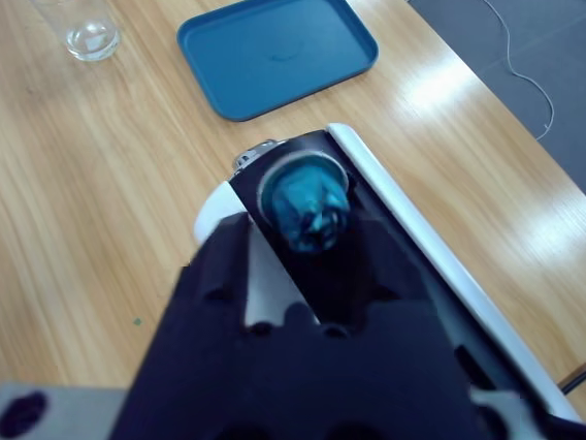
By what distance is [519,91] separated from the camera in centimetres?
140.1

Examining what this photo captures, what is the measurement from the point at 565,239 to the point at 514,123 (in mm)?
161

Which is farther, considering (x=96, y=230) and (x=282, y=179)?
(x=96, y=230)

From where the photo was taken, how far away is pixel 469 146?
0.390 metres

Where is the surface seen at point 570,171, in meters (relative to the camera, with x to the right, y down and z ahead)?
(1.180, -0.205, 1.276)

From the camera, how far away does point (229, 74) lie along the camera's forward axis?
1.325 ft

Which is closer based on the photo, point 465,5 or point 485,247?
point 485,247

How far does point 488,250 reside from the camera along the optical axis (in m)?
0.347

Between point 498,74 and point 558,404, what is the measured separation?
1.742 meters

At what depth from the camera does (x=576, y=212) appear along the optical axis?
1.208 ft

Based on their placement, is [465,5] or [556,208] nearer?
[556,208]

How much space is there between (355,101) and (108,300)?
36.9cm

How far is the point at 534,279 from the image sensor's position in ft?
1.111

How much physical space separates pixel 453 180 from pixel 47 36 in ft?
1.846

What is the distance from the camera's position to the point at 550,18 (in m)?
1.567

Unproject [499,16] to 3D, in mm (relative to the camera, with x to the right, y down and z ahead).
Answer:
(1050, -1036, 1548)

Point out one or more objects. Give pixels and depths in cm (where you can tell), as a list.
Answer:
- glass [73, 20]
- blue capsule [310, 211]: 10.7 cm

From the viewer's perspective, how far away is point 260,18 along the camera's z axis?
43.7 cm
